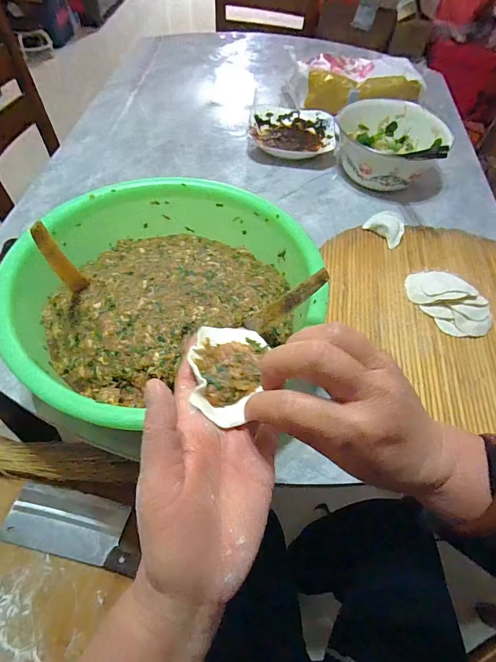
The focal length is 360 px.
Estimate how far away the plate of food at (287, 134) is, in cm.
73.5
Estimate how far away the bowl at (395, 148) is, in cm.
67.0
